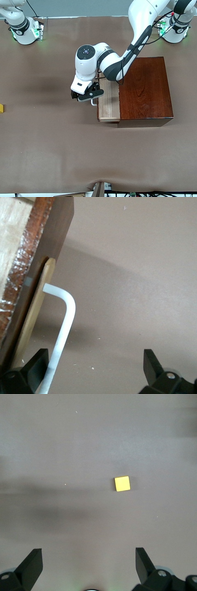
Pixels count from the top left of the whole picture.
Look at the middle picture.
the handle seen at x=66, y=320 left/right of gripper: left
